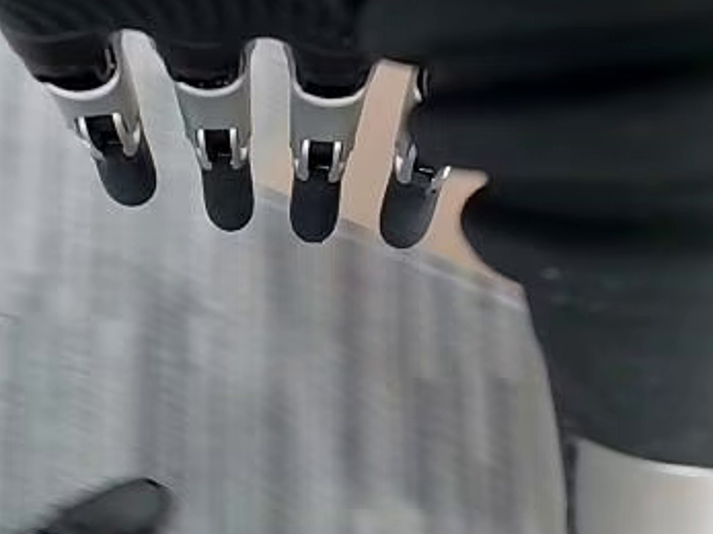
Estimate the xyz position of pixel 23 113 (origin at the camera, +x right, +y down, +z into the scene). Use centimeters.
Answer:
(-32.7, -15.0, 63.8)

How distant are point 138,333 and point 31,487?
0.571ft

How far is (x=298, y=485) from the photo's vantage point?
2.053 ft

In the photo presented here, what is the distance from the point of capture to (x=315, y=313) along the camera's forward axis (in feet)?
2.281

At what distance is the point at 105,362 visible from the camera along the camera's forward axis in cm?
58.8

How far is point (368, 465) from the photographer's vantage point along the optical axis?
26.19 inches

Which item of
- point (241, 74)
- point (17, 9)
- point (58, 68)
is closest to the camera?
point (17, 9)

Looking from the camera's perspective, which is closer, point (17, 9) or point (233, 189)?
point (17, 9)

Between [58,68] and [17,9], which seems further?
[58,68]

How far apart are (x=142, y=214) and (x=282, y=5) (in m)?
0.610

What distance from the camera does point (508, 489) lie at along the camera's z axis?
2.378ft

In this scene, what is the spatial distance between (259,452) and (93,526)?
17.5 centimetres

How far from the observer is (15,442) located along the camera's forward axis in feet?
1.744

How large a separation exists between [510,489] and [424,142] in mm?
720

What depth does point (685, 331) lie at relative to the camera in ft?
0.190

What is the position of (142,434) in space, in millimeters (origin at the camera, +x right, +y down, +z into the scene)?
(-202, 157, 579)

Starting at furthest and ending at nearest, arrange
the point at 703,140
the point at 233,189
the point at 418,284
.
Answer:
the point at 418,284 > the point at 233,189 > the point at 703,140

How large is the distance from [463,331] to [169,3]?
707mm

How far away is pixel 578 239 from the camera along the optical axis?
0.062m

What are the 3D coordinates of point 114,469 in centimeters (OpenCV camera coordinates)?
(-22.4, 18.5, 55.8)

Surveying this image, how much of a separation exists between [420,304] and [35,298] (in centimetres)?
40.9

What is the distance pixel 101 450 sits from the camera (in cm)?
55.9

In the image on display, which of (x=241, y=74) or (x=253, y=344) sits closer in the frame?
(x=241, y=74)
